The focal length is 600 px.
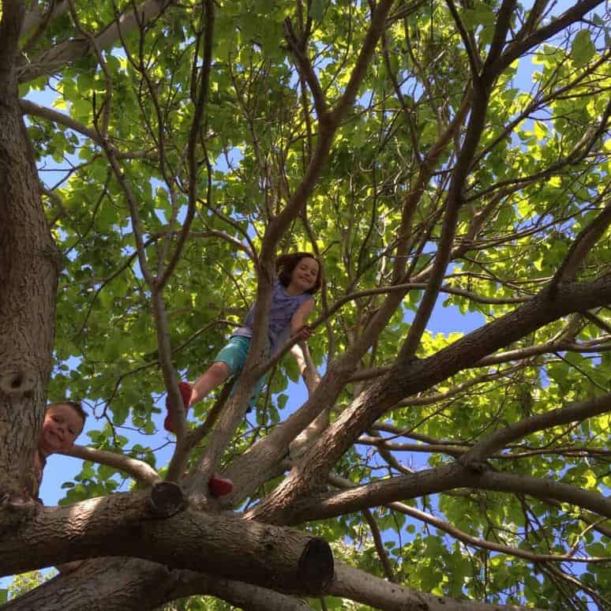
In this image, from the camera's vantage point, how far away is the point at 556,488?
2.60 m

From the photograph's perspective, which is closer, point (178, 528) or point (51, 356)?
point (178, 528)

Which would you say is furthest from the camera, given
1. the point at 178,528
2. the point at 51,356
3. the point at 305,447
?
the point at 305,447

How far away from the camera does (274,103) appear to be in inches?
145

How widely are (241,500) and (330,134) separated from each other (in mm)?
1768

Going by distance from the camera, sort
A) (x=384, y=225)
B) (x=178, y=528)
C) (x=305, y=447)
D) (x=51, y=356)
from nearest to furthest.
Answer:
(x=178, y=528) → (x=51, y=356) → (x=305, y=447) → (x=384, y=225)

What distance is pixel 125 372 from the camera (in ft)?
13.2

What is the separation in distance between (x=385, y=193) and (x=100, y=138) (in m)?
2.24

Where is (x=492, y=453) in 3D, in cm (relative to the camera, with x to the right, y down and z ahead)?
(84, 66, 269)

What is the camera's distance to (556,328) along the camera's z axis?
4.85 meters

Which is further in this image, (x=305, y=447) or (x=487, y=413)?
(x=487, y=413)

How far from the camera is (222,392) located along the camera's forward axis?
11.2 feet

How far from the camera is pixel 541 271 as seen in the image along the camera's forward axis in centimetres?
463

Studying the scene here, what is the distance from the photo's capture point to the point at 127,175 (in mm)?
4549

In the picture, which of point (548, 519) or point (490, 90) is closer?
point (490, 90)

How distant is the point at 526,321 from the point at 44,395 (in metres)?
1.92

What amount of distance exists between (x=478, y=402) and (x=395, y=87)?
288 cm

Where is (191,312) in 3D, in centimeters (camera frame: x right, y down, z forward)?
(-93, 6, 493)

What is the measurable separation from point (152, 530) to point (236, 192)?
11.3 ft

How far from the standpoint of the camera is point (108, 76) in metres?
2.80

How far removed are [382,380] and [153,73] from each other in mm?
3127

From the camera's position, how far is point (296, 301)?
4.32 metres

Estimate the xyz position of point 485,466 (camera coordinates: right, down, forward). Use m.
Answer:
(0.79, 0.70, 2.63)
